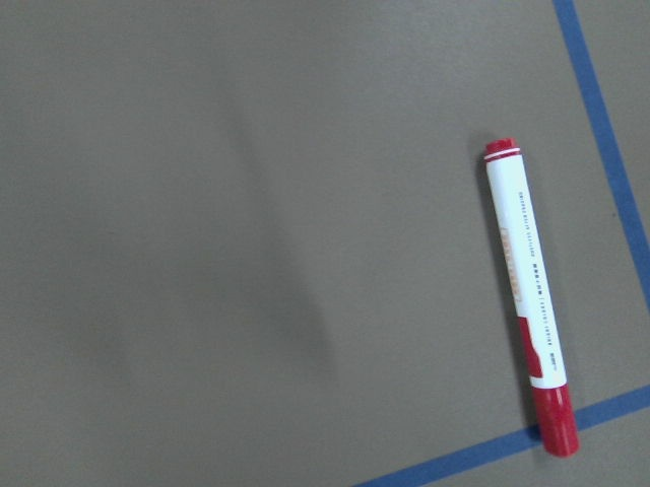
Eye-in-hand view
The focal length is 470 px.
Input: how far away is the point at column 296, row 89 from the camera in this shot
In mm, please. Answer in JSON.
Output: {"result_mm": 223}
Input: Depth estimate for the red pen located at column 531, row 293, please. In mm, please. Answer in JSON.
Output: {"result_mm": 213}
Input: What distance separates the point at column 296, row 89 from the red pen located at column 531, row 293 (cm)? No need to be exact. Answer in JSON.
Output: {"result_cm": 14}
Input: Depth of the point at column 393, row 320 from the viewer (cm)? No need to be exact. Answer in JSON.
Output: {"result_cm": 22}
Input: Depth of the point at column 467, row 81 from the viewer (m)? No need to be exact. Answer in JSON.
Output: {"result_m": 0.23}
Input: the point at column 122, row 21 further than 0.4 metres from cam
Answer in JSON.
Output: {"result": false}
